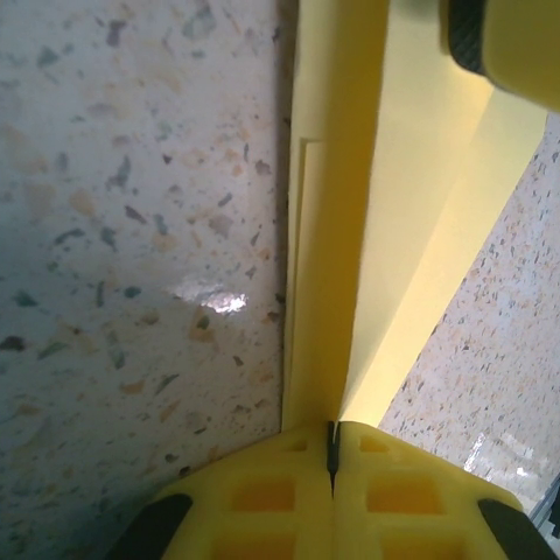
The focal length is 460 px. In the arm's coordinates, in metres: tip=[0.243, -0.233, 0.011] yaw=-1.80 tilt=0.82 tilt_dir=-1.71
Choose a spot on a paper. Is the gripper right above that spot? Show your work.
Paper: at (412, 154)
Going straight down, the gripper lands at: (322, 438)
Gap right in the image: about 0.015 m
Gap up in the image: about 0.057 m
Image right, in the arm's axes = (cos(yaw), sin(yaw)) = (cos(-1.80), sin(-1.80)) = (-0.227, -0.974)
Image up, in the arm's axes = (-sin(yaw), cos(yaw)) = (0.974, -0.227)
Move = gap right * image right + gap up * image up = 0.015 * (-0.227, -0.974) + 0.057 * (0.974, -0.227) = (0.052, -0.028) m
Target = tip + move = (0.243, -0.233) + (0.052, -0.028) = (0.295, -0.261) m
Distance to move = sqrt(0.052^2 + (-0.028)^2) = 0.059 m
Lined up (within 0.02 m)? 0.059 >= 0.02, so no
